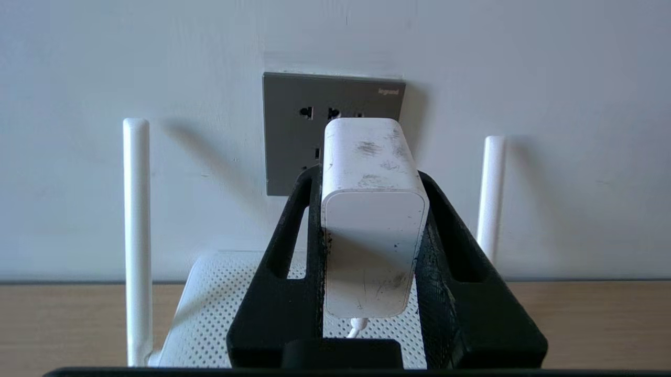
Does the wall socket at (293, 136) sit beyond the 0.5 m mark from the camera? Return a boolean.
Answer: false
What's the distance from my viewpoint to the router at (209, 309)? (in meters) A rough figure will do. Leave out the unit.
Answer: 0.25
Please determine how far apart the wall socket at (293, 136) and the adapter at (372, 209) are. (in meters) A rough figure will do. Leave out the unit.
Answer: 0.14
